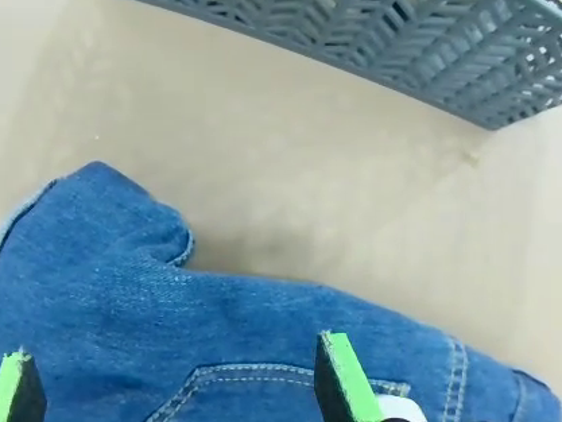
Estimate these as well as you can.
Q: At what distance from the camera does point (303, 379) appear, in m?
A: I'd say 0.217 m.
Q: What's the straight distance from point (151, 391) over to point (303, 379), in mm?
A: Straight line: 70 mm.
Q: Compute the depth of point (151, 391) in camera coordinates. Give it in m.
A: Close to 0.201 m.
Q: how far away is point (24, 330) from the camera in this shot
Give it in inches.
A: Point (24, 330) sits about 7.4 in away.
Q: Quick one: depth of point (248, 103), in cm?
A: About 27.5 cm from the camera.
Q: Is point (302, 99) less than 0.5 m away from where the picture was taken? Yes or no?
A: yes
